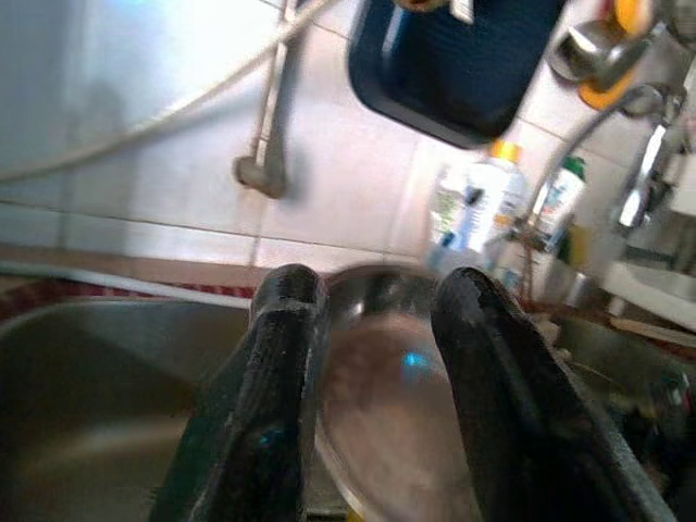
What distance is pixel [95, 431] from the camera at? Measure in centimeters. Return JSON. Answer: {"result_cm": 37.1}
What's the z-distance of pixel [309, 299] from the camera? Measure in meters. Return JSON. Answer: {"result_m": 0.086}
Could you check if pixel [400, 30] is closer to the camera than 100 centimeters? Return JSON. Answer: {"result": true}
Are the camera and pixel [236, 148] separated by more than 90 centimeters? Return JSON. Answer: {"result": false}
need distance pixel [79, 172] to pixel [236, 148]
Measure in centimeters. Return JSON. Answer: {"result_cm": 14.3}
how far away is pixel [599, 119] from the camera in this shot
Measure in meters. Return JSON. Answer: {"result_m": 0.640}
